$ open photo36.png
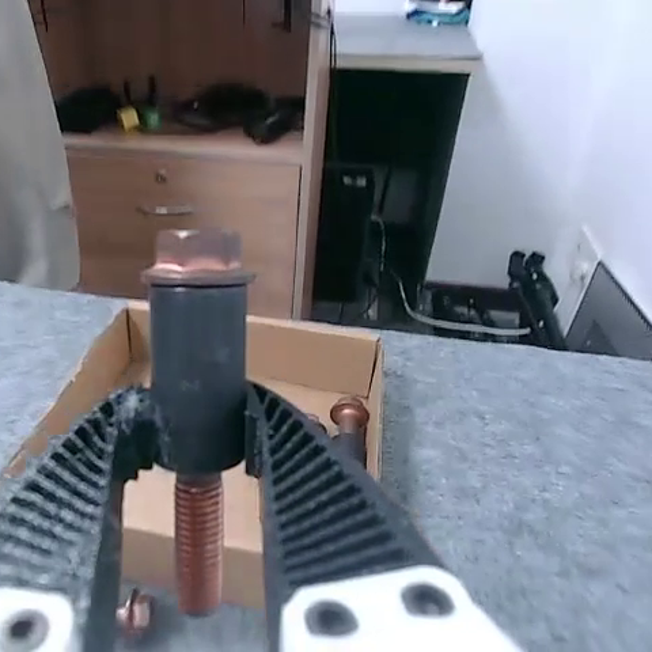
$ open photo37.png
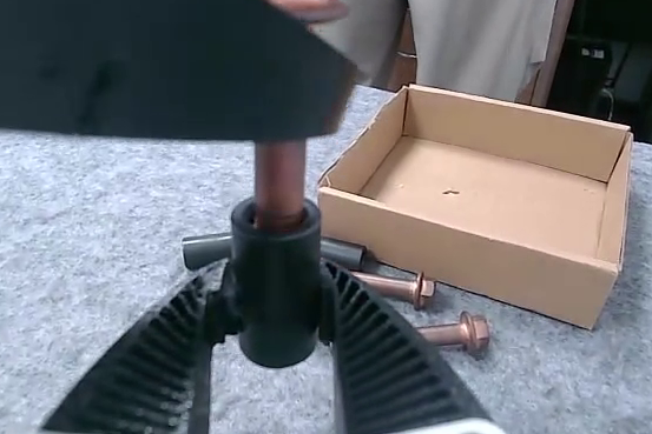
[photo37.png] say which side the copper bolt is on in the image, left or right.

Right

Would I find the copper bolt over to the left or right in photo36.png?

Left

